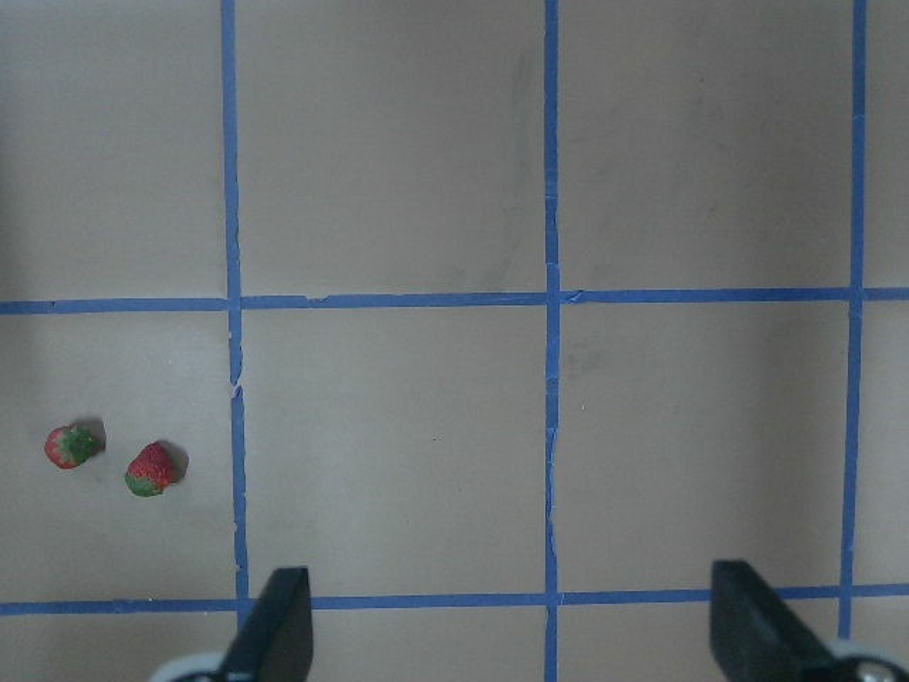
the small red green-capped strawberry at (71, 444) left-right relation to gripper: left
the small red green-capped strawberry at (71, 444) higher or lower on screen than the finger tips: higher
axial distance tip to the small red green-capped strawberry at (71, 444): 31.7 cm
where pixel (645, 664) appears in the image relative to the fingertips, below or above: below
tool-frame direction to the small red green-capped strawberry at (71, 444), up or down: down
